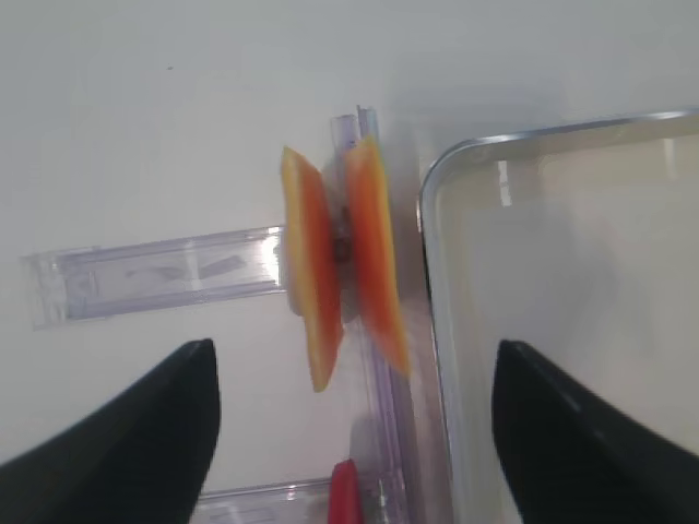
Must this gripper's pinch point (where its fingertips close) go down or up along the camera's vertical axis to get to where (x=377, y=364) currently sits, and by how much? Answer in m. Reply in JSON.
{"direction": "down", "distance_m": 0.037}

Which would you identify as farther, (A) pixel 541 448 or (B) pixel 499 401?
(B) pixel 499 401

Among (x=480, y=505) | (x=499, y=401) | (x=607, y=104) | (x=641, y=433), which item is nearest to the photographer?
(x=641, y=433)

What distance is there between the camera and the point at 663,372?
26.6 centimetres

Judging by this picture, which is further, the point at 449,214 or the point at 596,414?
the point at 449,214

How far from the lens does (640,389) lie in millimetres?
268

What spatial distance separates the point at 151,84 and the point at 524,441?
9.50 inches

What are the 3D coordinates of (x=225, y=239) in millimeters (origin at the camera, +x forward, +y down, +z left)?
(272, 1, 64)

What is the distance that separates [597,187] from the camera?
261mm

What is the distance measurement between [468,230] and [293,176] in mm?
121

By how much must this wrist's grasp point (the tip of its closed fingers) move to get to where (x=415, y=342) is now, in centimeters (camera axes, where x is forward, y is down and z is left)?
(15.1, 2.5, -3.2)

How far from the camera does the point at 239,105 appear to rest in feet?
0.872

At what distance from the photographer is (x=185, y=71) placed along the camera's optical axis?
0.873ft

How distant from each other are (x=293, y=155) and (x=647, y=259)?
0.188 m

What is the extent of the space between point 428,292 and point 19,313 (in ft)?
0.700

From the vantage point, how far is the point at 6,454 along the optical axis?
0.291 m

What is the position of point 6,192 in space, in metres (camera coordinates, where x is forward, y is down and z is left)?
(0.277, -0.023, 0.177)

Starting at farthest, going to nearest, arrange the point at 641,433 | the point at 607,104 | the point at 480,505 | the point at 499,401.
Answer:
the point at 480,505 → the point at 607,104 → the point at 499,401 → the point at 641,433

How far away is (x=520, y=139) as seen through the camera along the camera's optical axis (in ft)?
0.814

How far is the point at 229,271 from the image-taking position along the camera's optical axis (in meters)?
0.274

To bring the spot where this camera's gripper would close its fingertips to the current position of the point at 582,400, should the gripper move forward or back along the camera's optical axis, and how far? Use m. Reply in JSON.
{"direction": "back", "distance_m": 0.031}

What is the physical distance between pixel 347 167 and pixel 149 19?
12.2 centimetres

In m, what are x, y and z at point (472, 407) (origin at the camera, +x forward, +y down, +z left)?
(0.274, 0.087, -0.062)

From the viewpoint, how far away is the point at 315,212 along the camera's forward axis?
0.208 m

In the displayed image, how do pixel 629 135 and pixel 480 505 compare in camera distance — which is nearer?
pixel 629 135

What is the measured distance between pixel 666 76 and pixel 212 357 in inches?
9.59

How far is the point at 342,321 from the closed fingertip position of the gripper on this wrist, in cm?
15.4
